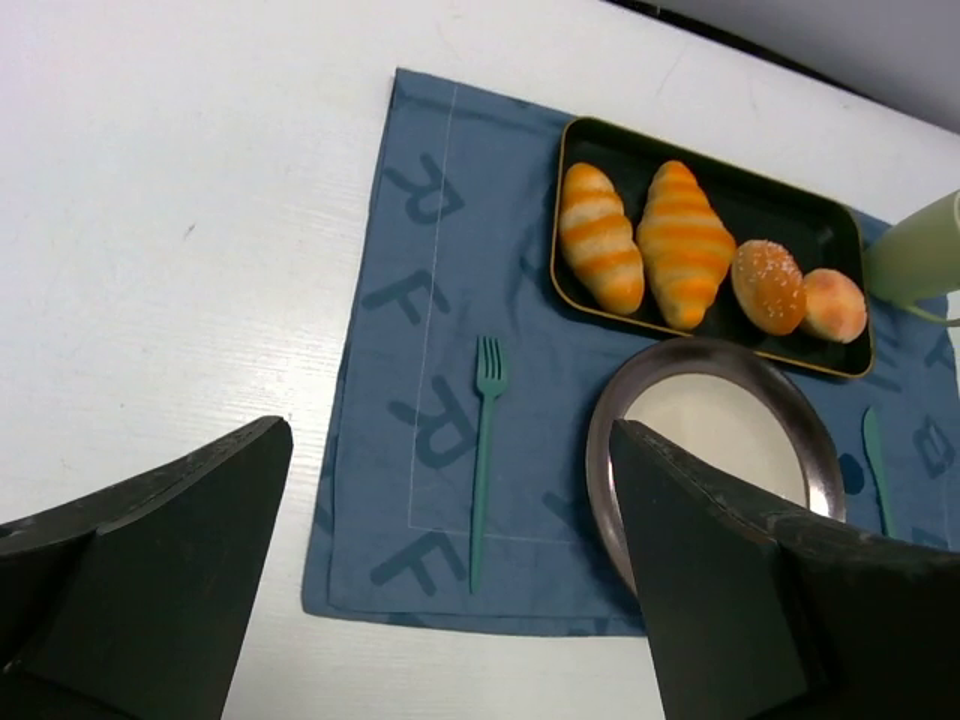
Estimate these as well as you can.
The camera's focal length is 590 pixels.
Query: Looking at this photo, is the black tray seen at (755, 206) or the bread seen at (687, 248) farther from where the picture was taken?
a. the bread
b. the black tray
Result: b
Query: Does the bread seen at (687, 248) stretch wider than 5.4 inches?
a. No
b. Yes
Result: a
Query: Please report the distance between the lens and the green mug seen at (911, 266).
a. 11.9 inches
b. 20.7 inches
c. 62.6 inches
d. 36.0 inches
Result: b
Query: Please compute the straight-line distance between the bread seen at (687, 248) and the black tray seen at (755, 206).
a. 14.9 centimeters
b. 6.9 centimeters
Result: a
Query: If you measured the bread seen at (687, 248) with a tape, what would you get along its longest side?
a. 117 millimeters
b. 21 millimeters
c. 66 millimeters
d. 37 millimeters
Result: a
